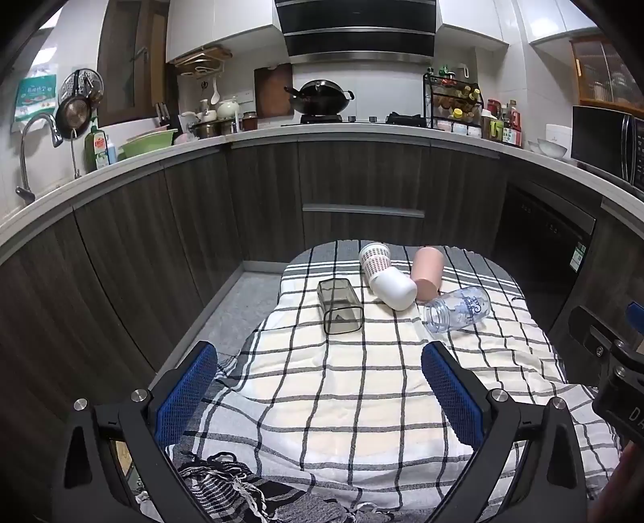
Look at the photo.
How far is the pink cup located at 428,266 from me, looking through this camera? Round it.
It's 0.47 metres away.
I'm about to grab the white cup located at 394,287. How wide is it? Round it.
I'd estimate 0.09 metres.
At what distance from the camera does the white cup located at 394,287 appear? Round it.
It's about 0.44 metres away.
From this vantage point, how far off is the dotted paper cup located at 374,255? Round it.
0.52 metres or so.
